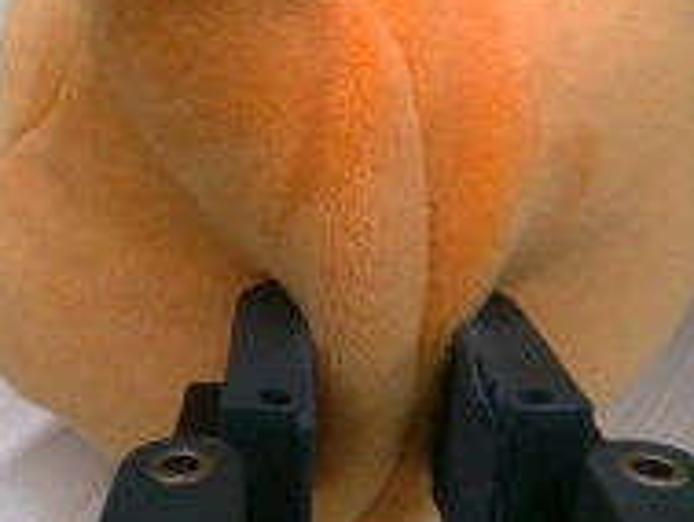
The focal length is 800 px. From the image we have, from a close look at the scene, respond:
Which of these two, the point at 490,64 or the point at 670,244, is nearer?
the point at 490,64

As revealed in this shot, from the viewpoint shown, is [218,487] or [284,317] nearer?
[218,487]

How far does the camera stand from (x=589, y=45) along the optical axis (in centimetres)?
9.3

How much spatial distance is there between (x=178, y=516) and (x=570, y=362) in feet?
0.23

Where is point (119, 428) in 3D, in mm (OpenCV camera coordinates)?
(-34, 25, 115)

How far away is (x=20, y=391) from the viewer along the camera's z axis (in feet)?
0.42

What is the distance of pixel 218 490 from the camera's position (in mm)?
65

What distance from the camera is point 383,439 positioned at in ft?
0.31

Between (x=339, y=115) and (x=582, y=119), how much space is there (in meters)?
0.03

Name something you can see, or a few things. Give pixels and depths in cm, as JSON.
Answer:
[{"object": "orange plush", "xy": [332, 141], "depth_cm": 8.5}]

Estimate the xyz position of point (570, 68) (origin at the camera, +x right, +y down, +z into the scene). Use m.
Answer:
(0.025, -0.021, 0.091)

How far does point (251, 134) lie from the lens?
0.09m

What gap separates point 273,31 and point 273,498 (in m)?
0.05

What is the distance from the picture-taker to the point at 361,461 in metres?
0.10

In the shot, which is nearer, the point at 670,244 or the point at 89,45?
the point at 89,45

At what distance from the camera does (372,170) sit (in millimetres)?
85

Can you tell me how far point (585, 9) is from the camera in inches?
4.04
